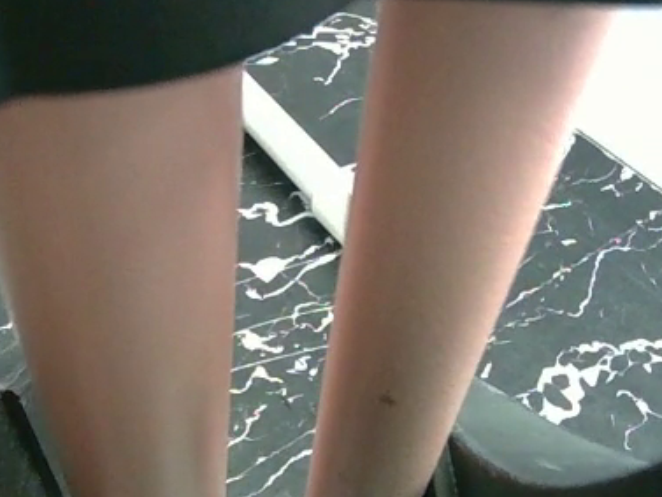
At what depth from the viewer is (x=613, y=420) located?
1.253 ft

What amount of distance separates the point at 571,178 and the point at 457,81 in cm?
47.5

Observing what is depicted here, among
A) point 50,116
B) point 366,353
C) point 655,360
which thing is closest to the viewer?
point 50,116

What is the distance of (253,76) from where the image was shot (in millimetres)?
524

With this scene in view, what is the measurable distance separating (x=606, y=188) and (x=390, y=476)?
1.506 ft

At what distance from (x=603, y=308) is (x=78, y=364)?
0.407 m

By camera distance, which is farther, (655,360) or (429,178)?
(655,360)

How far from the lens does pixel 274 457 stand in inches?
13.39

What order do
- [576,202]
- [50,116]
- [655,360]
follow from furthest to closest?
[576,202] → [655,360] → [50,116]

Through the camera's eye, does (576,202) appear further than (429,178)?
Yes

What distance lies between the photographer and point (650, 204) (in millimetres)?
495

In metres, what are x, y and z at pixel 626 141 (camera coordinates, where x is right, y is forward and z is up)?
(0.199, 0.533, 0.073)

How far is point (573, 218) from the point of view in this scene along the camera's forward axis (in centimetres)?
47.6

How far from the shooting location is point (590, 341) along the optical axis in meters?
0.413

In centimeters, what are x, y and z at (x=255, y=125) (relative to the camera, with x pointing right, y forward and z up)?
(-4.6, 45.9, 7.5)

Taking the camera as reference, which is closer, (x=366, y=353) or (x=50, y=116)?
(x=50, y=116)

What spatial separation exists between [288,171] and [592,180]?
20.0 centimetres

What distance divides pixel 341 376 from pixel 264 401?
0.294 metres

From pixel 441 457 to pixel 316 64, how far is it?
19.45 inches

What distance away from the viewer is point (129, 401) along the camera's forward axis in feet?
0.205

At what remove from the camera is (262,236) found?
1.399ft

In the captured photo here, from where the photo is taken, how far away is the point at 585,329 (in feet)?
1.375

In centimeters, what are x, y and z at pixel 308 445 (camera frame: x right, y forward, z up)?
(-1.1, 34.8, -8.9)
